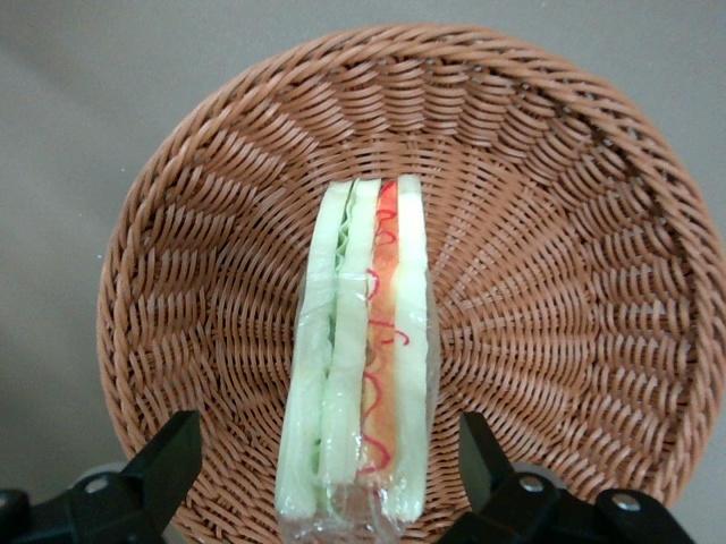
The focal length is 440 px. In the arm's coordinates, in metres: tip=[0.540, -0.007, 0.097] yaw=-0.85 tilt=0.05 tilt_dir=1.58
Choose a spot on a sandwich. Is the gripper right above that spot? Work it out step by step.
Sandwich: at (363, 363)
Going straight down, the gripper lands at: (333, 418)
Gap right in the image ≈ 0.011 m
Gap up in the image ≈ 0.022 m
Image right, in the arm's axes = (cos(yaw), sin(yaw)) = (cos(-0.85), sin(-0.85)) = (0.660, -0.751)
Image up, in the arm's axes = (-sin(yaw), cos(yaw)) = (0.751, 0.660)
Move = gap right × image right + gap up × image up = 0.011 × (0.660, -0.751) + 0.022 × (0.751, 0.660) = (0.024, 0.006) m
Goal = tip + move = (0.540, -0.007) + (0.024, 0.006) = (0.564, -0.001) m
Length of the move = √(0.024² + 0.006²) = 0.025 m
Lined up (within 0.02 m)? 0.025 ≥ 0.02, so no
